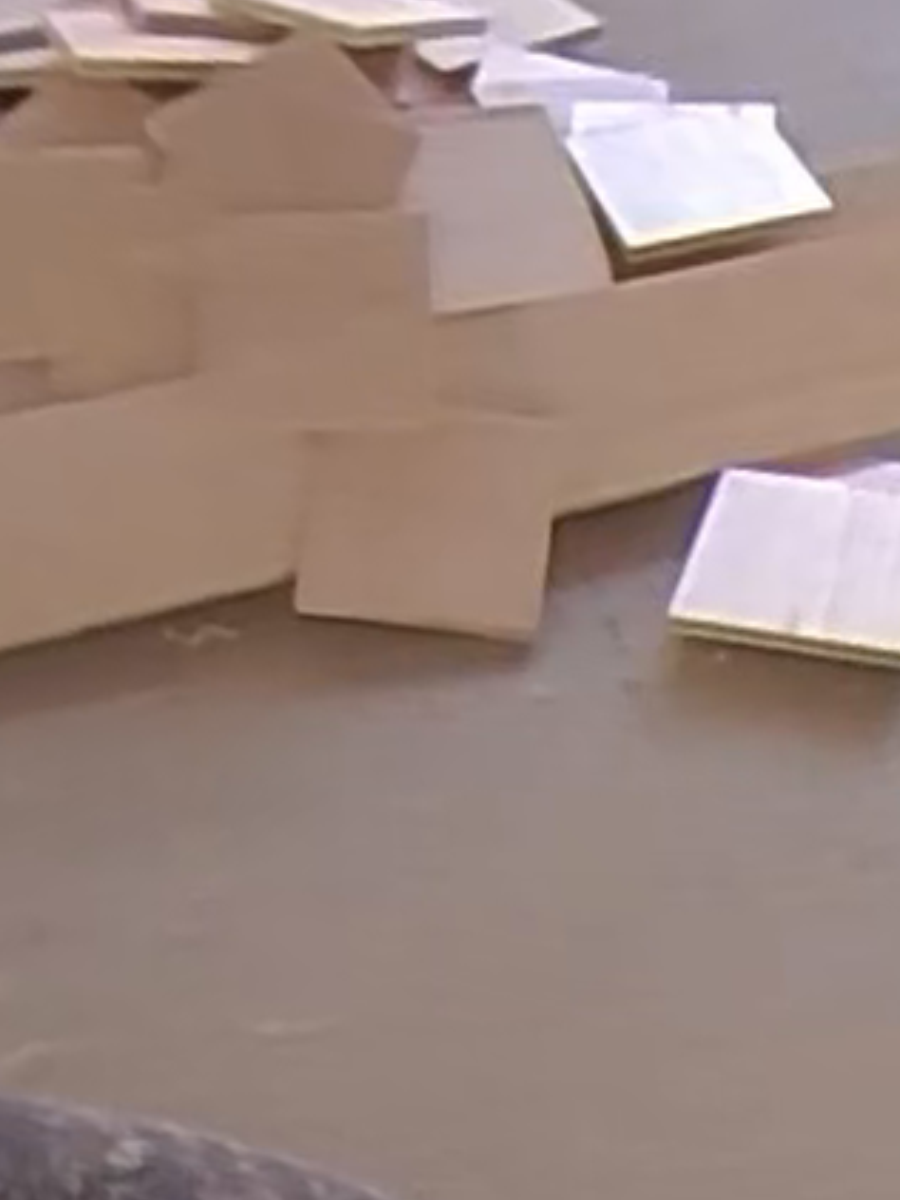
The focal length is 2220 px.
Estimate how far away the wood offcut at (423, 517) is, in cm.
94.2
